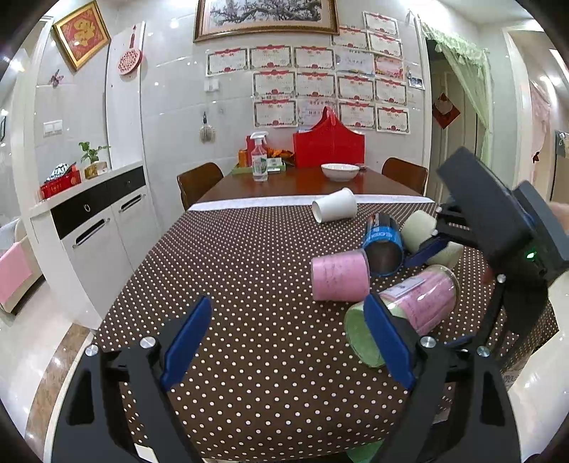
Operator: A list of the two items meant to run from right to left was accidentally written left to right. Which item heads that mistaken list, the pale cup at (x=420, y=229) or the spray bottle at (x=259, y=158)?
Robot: the spray bottle
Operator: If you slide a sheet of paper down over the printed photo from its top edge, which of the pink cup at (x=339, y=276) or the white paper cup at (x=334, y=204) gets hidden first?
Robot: the white paper cup
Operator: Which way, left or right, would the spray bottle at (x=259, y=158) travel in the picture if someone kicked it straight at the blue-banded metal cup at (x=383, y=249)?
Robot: right
